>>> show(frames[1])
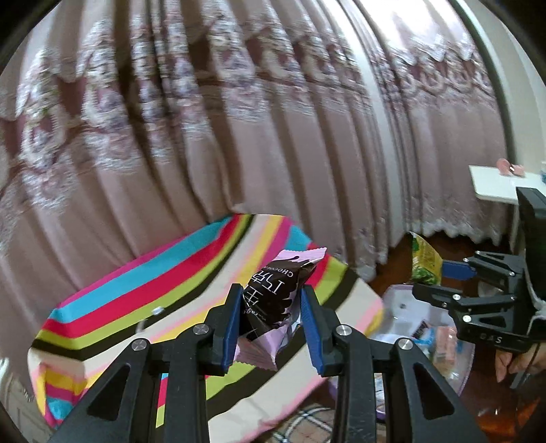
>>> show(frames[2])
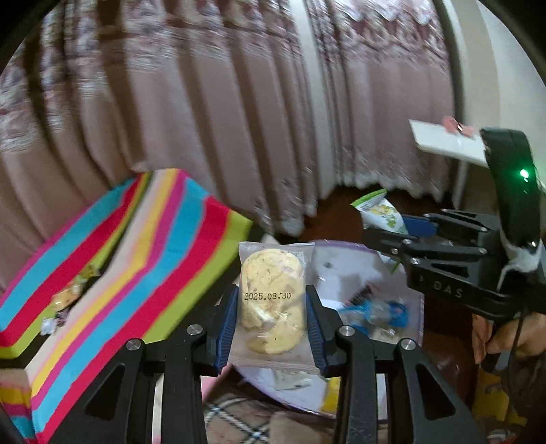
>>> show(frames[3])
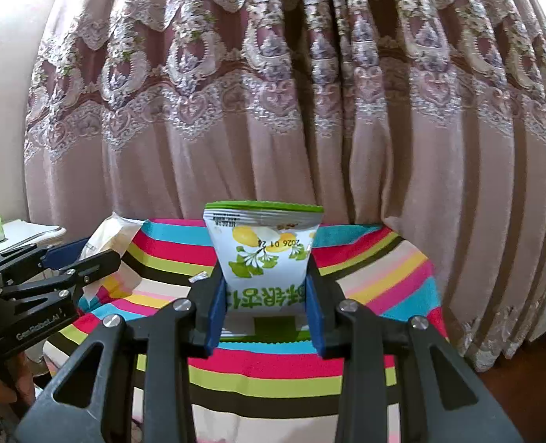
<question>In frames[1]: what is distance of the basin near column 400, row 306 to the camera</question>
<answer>The basin near column 400, row 306 sits about 46.7 centimeters away.</answer>
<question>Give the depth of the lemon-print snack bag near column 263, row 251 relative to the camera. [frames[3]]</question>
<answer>The camera is 10.3 centimeters from the lemon-print snack bag near column 263, row 251.</answer>
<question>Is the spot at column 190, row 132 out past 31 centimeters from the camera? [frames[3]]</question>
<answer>Yes</answer>
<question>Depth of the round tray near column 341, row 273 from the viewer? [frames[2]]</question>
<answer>I'd say 47.5 centimeters.</answer>
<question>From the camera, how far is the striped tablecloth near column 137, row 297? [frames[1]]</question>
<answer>57.9 centimeters or so.</answer>
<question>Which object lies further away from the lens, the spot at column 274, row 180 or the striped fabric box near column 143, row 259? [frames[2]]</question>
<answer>My answer is the spot at column 274, row 180.</answer>
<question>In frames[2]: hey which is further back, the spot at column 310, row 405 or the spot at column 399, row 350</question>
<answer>It's the spot at column 310, row 405.</answer>
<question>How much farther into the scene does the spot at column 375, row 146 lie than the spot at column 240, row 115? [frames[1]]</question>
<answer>Around 47.5 centimeters deeper.</answer>
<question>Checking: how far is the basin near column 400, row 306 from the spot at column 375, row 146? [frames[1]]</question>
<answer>Somewhere around 100.6 centimeters.</answer>
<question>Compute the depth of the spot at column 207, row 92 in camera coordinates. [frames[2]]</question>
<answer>59.6 centimeters or so.</answer>
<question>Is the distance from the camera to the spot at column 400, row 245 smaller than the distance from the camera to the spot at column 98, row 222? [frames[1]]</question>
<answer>No</answer>
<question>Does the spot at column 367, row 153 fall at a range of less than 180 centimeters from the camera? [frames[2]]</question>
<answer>Yes</answer>
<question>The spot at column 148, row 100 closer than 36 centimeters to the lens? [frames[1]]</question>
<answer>No</answer>
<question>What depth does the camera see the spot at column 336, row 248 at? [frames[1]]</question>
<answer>Estimated at 99.0 centimeters.</answer>
